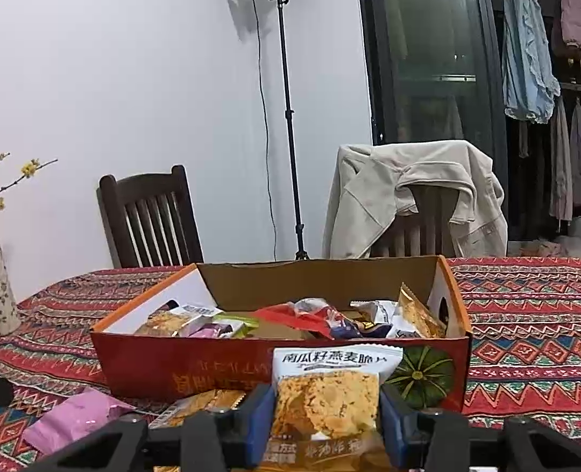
### For this image, determine the depth of the open red cardboard box at (217, 372). (in cm) Reply in plain English.
30 cm, roughly.

### Check which of the beige jacket at (406, 198) and the point at (311, 5) is farther from the camera. Reply in plain English.
Probably the point at (311, 5).

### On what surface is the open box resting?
It is resting on a table covered with a patterned, predominantly red cloth.

### Work out how far the light stand at (290, 125) is from the camera's viewpoint. (in cm) Reply in plain English.
Its depth is about 189 cm.

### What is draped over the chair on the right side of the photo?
A beige jacket

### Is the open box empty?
No, it is not.

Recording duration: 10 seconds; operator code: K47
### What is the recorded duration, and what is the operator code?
The recording duration is 10 seconds, and the operator code is K47.

